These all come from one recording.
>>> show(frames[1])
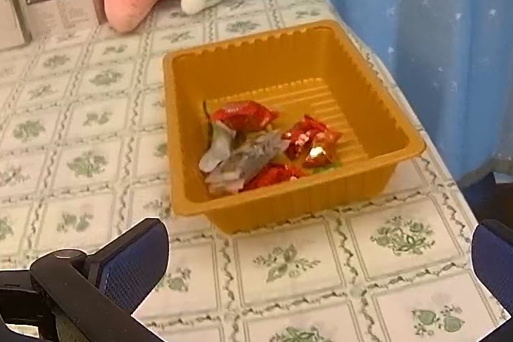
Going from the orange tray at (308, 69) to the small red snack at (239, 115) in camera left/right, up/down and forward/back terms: 0.07 m left, 0.05 m down and 0.13 m back.
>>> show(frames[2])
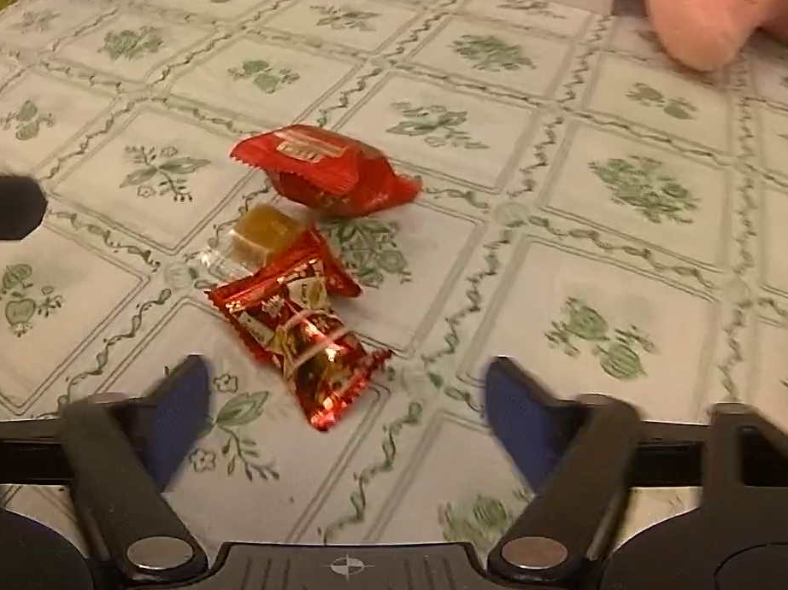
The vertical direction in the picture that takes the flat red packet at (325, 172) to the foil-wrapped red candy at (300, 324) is down.
